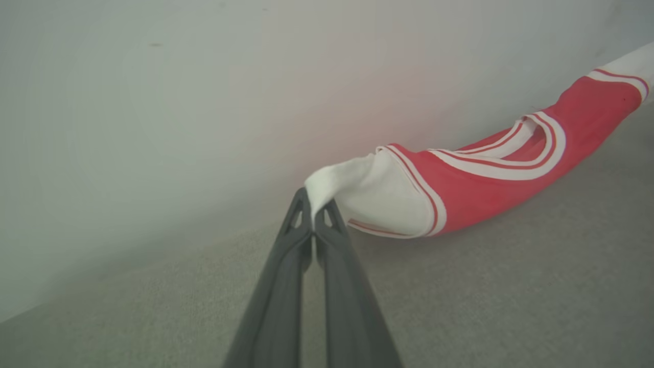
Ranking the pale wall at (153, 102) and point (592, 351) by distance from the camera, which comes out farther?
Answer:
the pale wall at (153, 102)
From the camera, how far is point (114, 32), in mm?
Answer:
234 mm
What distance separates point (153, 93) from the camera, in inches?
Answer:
10.9 in
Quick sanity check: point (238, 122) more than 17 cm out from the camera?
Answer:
yes
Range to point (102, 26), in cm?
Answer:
22.9 cm
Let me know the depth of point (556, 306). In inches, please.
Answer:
6.6 in
